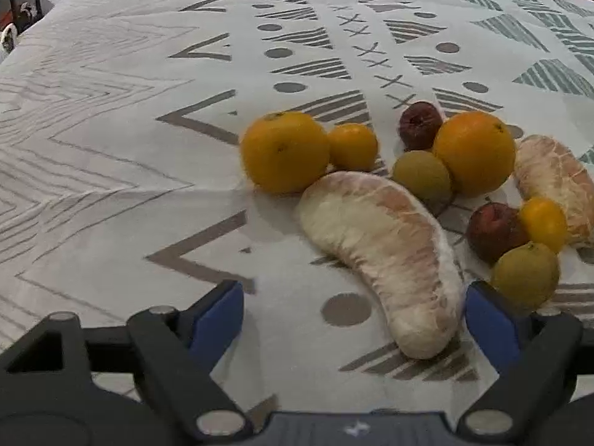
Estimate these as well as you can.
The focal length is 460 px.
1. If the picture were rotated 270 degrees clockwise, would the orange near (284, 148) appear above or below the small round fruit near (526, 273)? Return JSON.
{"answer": "below"}
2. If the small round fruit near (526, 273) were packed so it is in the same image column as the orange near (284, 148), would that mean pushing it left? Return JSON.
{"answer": "yes"}
